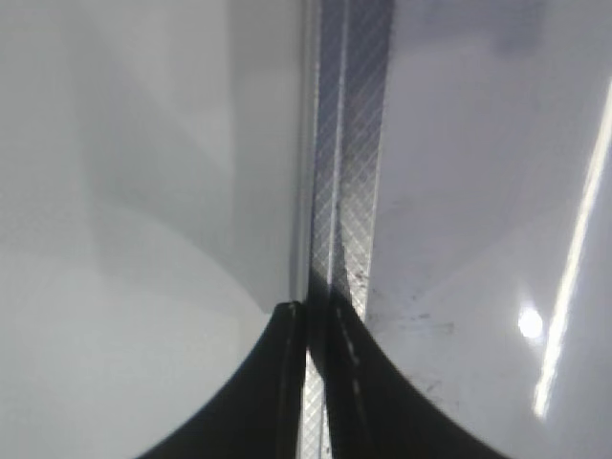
> If I'm looking through this camera, how far away is pixel [242, 117], in centimetres?
11.7 centimeters
> If I'm looking through this camera, how far away is pixel [276, 30], in centimetres?
11.1 centimeters
> If I'm looking through this camera, how far away is pixel [142, 416], in centimetres?
14.6 centimeters
